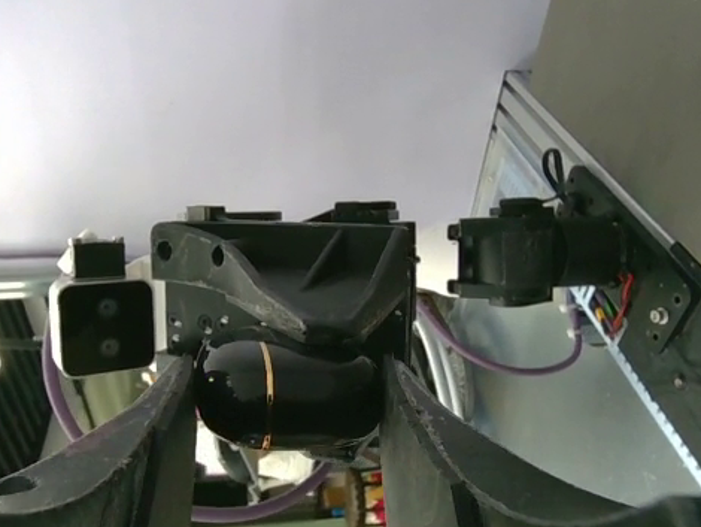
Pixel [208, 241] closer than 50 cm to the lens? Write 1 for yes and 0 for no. 1
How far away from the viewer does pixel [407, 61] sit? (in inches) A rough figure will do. 28 in
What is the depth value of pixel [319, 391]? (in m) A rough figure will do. 0.13 m
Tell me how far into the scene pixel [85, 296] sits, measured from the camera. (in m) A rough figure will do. 0.24 m
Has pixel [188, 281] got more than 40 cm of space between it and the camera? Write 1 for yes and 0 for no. 0
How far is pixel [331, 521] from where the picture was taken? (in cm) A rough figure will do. 509 cm
